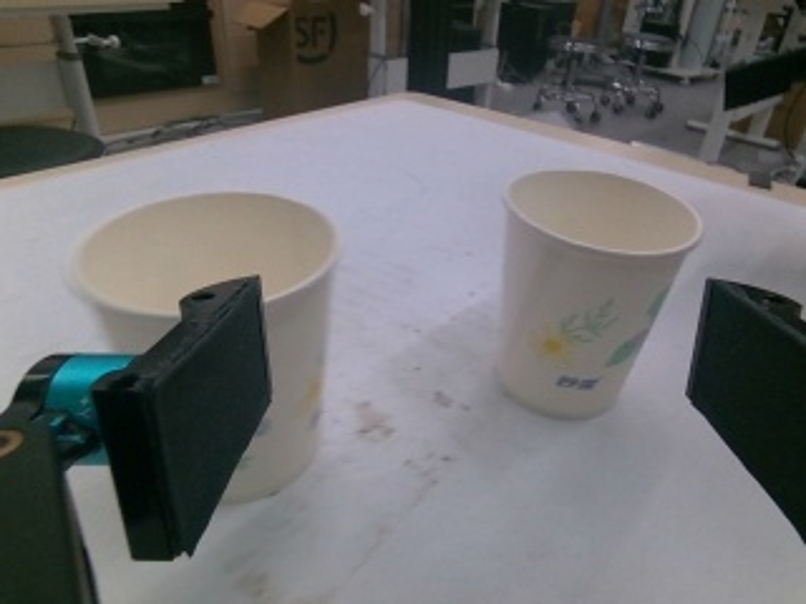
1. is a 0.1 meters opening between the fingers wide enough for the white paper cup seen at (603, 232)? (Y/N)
Y.
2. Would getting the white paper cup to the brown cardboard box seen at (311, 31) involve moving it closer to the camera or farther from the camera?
Farther.
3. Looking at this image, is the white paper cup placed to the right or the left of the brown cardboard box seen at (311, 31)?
Right.
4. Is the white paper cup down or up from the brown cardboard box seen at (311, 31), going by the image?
Down.
